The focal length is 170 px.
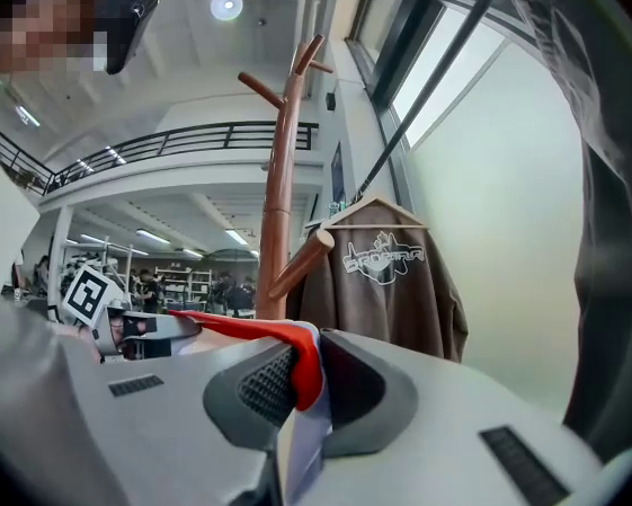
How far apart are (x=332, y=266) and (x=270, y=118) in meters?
3.25

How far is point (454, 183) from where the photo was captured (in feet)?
2.02

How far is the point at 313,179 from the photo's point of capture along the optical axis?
81.28 inches

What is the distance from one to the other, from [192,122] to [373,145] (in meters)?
3.45

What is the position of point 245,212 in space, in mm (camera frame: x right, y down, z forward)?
(-1502, -847, 3385)

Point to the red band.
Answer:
(304, 367)

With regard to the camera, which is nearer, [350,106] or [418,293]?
[418,293]

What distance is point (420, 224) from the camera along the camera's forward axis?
56.0cm

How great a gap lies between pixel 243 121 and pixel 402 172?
297.1cm

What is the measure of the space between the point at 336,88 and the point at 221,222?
3313 millimetres

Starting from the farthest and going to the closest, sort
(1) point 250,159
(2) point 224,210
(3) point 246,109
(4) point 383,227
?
(2) point 224,210 > (3) point 246,109 > (1) point 250,159 > (4) point 383,227

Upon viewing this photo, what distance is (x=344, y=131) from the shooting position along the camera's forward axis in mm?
1033

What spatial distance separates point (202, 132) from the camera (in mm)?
2195

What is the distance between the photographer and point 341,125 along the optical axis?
1.08m

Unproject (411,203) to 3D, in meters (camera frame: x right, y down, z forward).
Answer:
(0.526, -0.268, 0.837)

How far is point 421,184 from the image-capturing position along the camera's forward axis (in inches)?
32.58

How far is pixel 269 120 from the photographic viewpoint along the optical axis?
8.053 feet

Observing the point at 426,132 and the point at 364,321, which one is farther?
the point at 426,132

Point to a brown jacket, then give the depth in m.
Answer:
(391, 280), 0.484 m
